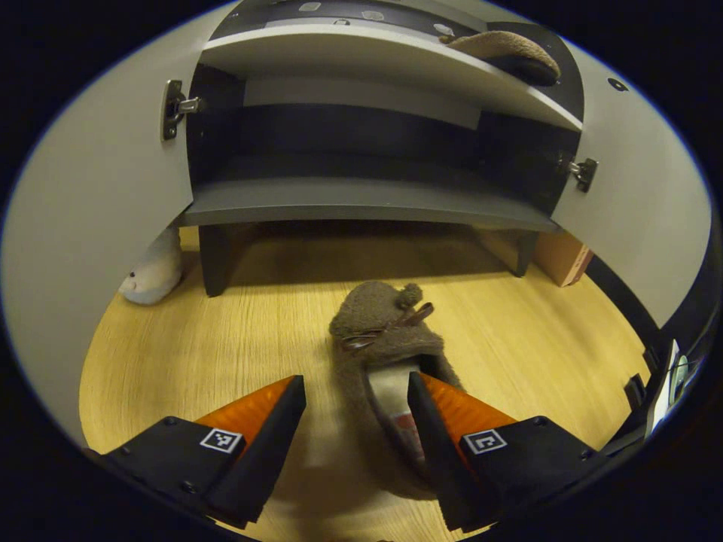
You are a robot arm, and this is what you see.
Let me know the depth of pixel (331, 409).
approximately 151 millimetres
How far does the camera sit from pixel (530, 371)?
approximately 183 millimetres
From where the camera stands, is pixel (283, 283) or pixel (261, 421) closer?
pixel (261, 421)
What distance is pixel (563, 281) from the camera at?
approximately 303 millimetres
